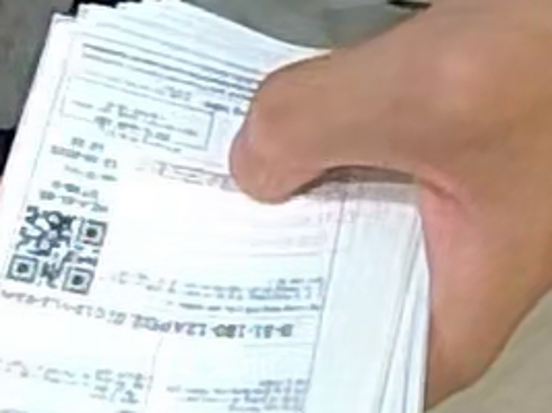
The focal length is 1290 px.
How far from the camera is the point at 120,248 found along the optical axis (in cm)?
27.7

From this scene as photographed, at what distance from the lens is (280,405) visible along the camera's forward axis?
0.254 metres

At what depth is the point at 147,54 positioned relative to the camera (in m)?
0.294

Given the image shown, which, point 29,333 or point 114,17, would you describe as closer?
point 29,333

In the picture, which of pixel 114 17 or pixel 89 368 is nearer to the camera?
pixel 89 368

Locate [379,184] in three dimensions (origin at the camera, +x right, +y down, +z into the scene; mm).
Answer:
(22, -5, 274)

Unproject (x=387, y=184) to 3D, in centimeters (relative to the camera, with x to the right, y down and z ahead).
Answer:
(2.4, -0.5, 27.3)

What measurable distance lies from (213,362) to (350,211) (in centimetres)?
4.2

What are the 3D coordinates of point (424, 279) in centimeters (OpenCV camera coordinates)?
(3.0, 1.5, 25.7)

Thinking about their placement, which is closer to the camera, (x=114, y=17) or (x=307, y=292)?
(x=307, y=292)

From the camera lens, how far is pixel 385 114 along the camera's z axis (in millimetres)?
244

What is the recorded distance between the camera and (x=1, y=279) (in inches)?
10.61

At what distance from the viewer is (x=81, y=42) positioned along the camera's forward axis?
291mm

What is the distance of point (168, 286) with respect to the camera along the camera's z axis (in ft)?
0.896

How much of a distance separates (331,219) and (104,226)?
4.7cm

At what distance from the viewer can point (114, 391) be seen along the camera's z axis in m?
0.263

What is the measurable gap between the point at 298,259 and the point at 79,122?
2.21 inches

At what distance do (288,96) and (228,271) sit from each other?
0.135 ft

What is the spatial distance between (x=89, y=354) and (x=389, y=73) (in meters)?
0.083

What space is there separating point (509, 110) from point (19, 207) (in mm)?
104

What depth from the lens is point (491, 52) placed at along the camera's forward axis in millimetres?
235
